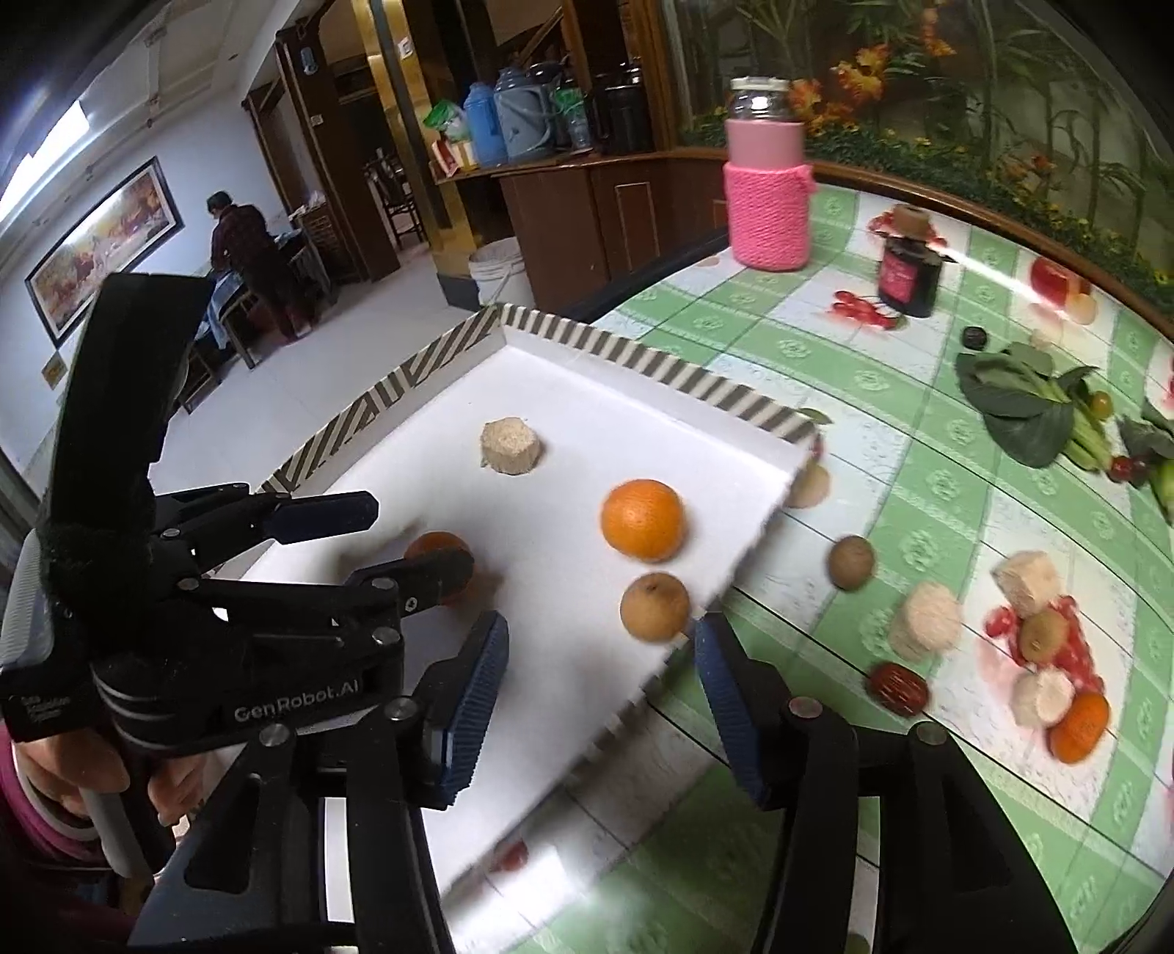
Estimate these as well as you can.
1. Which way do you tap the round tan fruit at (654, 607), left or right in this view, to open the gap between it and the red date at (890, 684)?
Left.
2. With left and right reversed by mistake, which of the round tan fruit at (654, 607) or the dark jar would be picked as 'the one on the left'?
The dark jar.
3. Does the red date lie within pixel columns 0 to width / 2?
No.
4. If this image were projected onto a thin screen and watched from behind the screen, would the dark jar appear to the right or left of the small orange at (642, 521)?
Left.
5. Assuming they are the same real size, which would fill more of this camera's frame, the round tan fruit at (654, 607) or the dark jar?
The round tan fruit.
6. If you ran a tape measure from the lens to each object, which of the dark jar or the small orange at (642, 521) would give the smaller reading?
The small orange.
